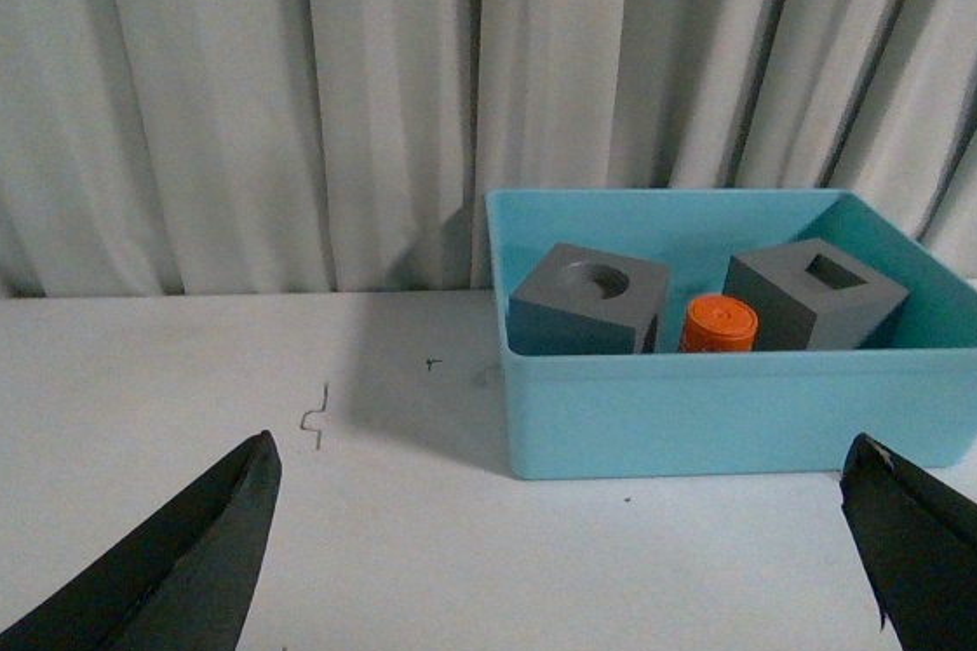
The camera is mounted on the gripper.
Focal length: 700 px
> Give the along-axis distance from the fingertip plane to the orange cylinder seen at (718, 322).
30.1 centimetres
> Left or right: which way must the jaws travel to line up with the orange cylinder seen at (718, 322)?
right
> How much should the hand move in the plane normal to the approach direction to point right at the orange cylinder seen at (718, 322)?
right: 14.3 centimetres / down: 17.0 centimetres
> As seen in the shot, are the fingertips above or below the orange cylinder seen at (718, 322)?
below
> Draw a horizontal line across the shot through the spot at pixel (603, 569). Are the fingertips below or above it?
above
